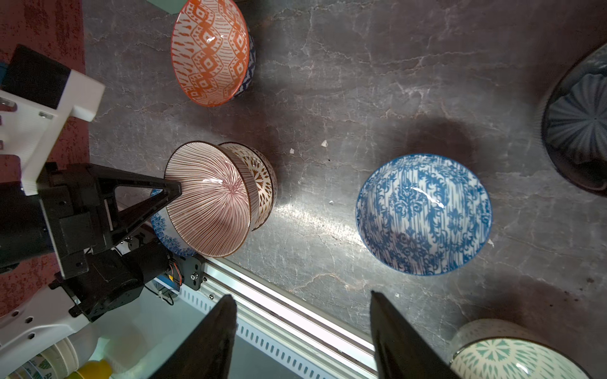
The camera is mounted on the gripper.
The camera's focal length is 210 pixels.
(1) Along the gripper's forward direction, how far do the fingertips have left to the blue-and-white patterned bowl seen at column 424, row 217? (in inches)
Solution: 5.8 inches
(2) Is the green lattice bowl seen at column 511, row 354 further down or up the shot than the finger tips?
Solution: down
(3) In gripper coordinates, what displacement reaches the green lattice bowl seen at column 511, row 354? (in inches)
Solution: right 9.7 inches, then down 7.5 inches, then forward 3.2 inches
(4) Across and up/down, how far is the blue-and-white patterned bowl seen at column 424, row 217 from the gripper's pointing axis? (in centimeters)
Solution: right 14.5 centimeters, then down 5.5 centimeters
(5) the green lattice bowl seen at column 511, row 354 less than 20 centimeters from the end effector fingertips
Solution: nope
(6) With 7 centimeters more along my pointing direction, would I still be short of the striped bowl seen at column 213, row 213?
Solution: yep
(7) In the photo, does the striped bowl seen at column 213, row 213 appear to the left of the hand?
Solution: yep
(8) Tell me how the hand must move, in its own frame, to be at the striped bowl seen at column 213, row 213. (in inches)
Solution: left 4.3 inches, then down 2.4 inches, then forward 6.2 inches
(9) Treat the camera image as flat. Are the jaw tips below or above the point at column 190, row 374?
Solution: above
